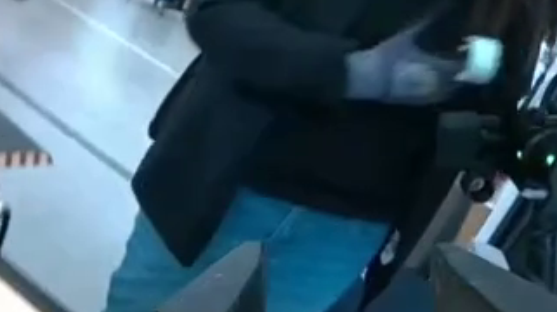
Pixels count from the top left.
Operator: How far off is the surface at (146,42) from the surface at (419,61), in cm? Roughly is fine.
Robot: 448 cm.
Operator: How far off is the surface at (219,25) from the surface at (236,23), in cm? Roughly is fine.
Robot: 2 cm.
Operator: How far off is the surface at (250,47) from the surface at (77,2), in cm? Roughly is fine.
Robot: 472 cm.
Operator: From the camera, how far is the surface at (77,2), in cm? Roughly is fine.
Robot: 486 cm.
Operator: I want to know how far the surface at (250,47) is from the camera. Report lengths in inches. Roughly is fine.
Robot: 24 in.
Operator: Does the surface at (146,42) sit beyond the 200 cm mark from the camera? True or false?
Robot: True.
